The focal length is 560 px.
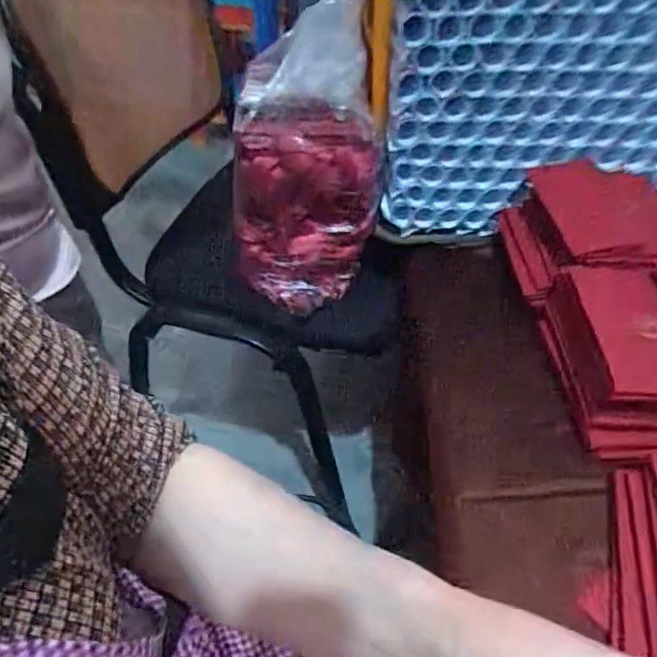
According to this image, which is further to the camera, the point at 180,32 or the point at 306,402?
the point at 180,32

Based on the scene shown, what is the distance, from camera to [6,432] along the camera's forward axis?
0.207 meters

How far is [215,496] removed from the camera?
311mm

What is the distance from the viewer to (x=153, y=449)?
1.039 feet

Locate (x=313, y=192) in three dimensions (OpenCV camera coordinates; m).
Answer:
(-0.018, -0.155, 0.635)

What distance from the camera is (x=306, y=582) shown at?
269 millimetres

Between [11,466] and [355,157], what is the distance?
491 millimetres

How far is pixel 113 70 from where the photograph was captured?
1.318 metres

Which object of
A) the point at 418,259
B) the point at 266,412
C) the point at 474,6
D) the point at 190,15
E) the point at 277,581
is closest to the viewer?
the point at 277,581

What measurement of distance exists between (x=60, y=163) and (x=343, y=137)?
14.90 inches

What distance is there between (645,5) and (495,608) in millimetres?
548

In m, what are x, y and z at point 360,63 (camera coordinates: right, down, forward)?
(0.035, -0.299, 0.633)

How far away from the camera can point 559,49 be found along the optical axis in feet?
1.768

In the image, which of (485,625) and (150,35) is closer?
(485,625)

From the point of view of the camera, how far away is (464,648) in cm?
22.3

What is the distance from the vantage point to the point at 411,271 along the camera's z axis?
27.37 inches

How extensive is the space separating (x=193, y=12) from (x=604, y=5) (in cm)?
83.5

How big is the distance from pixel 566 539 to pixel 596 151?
396mm

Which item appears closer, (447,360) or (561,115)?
(561,115)

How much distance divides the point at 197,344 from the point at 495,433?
40.2 centimetres

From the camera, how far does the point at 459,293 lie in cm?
69.7

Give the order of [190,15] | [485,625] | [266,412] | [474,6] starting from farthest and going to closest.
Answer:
[190,15] → [266,412] → [474,6] → [485,625]

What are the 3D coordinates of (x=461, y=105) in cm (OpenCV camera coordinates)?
(13.4, -22.7, 57.7)
